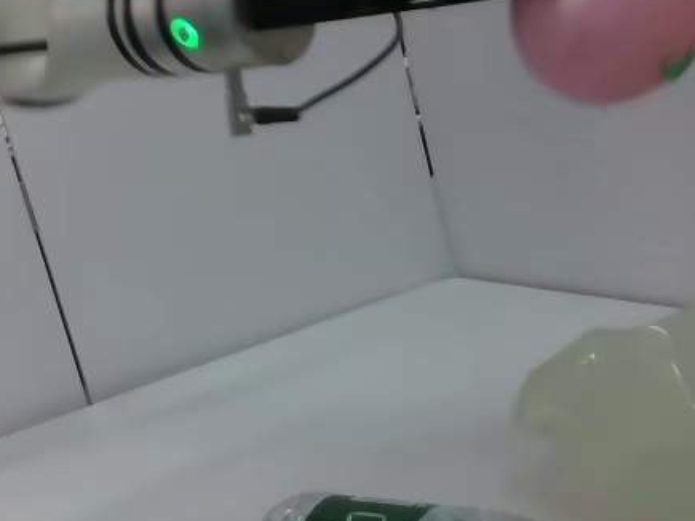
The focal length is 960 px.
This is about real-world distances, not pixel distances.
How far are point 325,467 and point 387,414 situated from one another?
8.3 centimetres

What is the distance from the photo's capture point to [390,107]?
3.261ft

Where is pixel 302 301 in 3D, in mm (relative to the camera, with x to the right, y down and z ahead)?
(-45, 41, 977)

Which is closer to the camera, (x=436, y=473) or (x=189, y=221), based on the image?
(x=436, y=473)

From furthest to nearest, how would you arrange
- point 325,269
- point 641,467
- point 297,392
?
point 325,269, point 297,392, point 641,467

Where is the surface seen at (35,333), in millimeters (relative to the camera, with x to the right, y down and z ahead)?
(-283, 66, 871)

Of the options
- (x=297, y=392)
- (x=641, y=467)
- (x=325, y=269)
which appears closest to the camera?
(x=641, y=467)

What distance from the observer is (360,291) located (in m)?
1.00

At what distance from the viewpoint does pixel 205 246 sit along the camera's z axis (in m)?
0.93

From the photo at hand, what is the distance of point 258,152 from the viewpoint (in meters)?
0.94

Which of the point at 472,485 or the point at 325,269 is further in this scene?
the point at 325,269

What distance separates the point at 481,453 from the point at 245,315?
1.369 ft

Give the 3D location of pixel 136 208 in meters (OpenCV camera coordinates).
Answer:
(-0.197, -0.049, 0.896)

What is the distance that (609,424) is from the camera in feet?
1.73

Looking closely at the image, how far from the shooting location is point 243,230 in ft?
3.09

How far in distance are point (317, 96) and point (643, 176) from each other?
1.119 feet

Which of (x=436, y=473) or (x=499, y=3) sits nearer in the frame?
(x=436, y=473)

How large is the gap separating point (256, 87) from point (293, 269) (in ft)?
0.60

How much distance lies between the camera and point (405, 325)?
0.90 m

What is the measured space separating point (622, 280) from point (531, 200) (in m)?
0.12

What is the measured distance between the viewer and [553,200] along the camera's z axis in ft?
2.80

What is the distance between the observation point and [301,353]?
89.4 centimetres

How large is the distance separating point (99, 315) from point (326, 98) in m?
0.31
